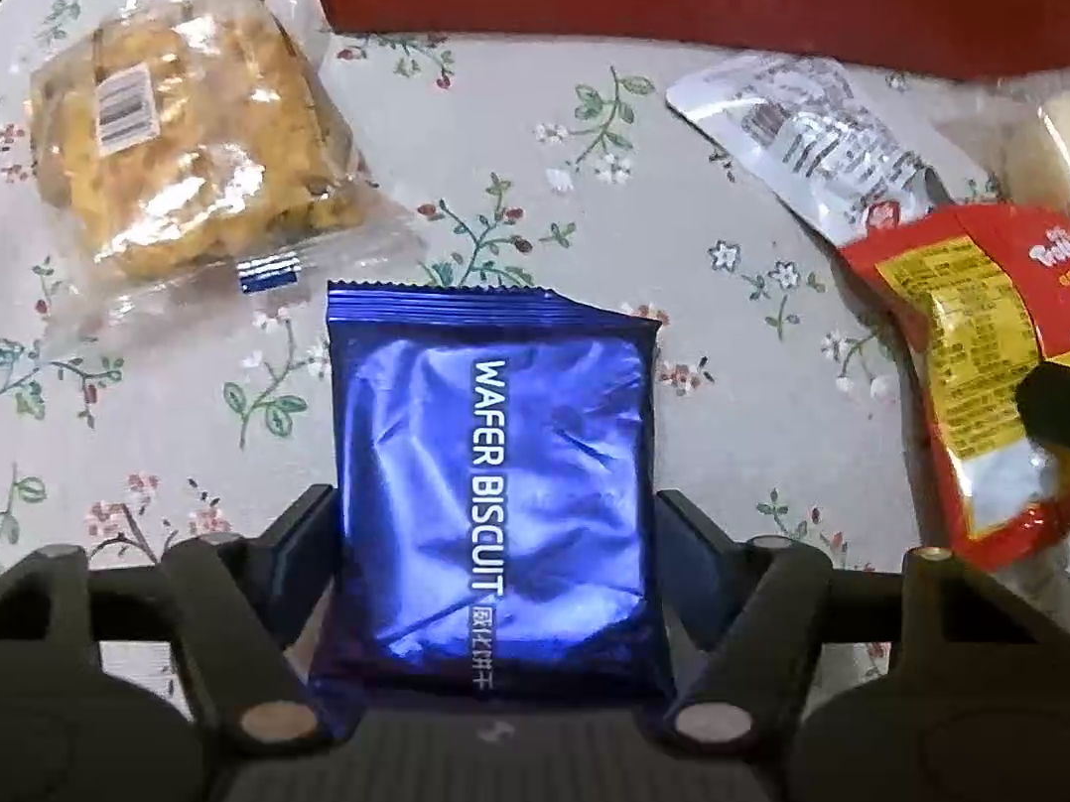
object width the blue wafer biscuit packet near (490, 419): 2.5 inches.
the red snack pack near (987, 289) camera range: 6.0 inches.
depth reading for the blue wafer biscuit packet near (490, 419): 5.9 inches.
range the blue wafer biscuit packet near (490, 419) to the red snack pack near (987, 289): 4.9 inches.
